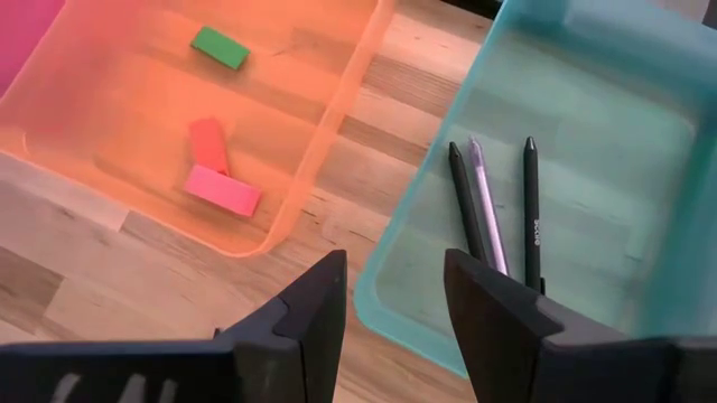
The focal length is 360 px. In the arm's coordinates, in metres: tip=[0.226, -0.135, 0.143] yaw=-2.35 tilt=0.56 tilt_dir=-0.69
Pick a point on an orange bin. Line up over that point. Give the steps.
Orange bin: pixel (91, 102)
Where the gripper would land: (391, 271)
Gap right in the image: about -0.240 m
Gap up in the image: about 0.131 m
Image right, in the arm's axes = (cos(yaw), sin(yaw)) = (cos(-2.35), sin(-2.35)) = (-0.703, -0.711)
Image up, in the arm's axes = (-sin(yaw), cos(yaw)) = (0.711, -0.703)
Move = gap right * image right + gap up * image up = -0.240 * (-0.703, -0.711) + 0.131 * (0.711, -0.703) = (0.262, 0.079) m
Goal = tip + move = (0.226, -0.135) + (0.262, 0.079) = (0.488, -0.056) m
Distance to move = sqrt(0.262^2 + 0.079^2) = 0.274 m
Lined up already (within 0.02 m)? 0.274 >= 0.02, so no
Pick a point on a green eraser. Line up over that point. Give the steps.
Green eraser: pixel (221, 48)
Where the gripper would land: (391, 271)
Gap right in the image: about -0.135 m
Gap up in the image: about 0.173 m
Image right, in the arm's axes = (cos(yaw), sin(yaw)) = (cos(-2.35), sin(-2.35)) = (-0.703, -0.711)
Image up, in the arm's axes = (-sin(yaw), cos(yaw)) = (0.711, -0.703)
Move = gap right * image right + gap up * image up = -0.135 * (-0.703, -0.711) + 0.173 * (0.711, -0.703) = (0.218, -0.026) m
Goal = tip + move = (0.226, -0.135) + (0.218, -0.026) = (0.444, -0.161) m
Distance to move = sqrt(0.218^2 + (-0.026)^2) = 0.220 m
Lined up already (within 0.02 m)? 0.220 >= 0.02, so no
